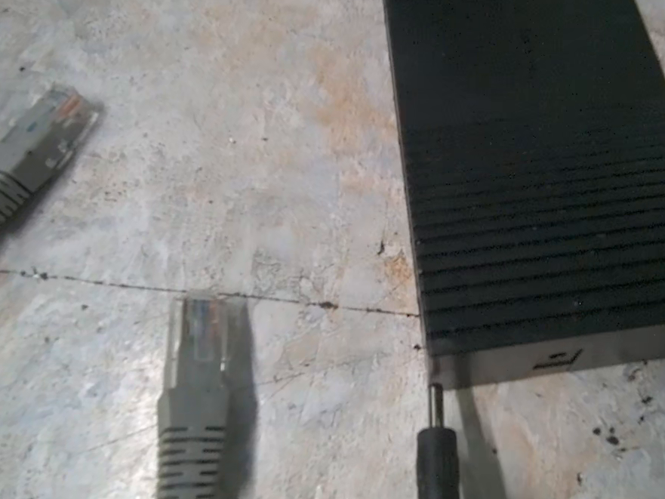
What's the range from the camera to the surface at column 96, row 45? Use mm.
Estimated at 184 mm.
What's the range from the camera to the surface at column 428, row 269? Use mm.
Estimated at 101 mm.
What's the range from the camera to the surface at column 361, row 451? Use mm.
Estimated at 115 mm.
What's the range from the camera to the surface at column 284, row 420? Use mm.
Estimated at 121 mm.
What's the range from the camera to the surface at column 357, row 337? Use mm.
Estimated at 126 mm.
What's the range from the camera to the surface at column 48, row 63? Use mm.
Estimated at 184 mm.
